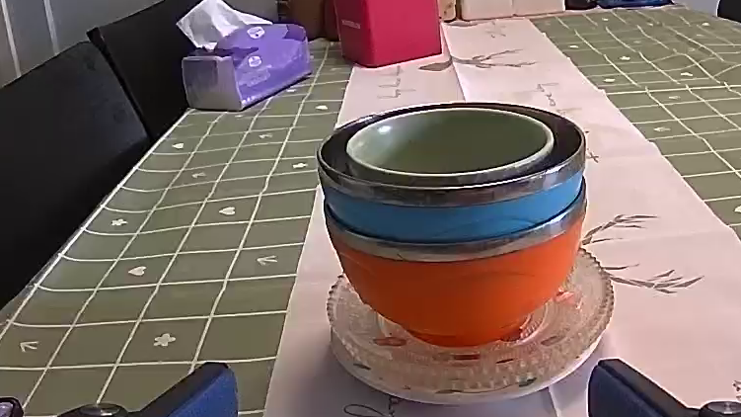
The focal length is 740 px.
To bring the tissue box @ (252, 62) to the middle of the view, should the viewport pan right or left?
left
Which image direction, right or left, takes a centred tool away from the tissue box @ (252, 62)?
right
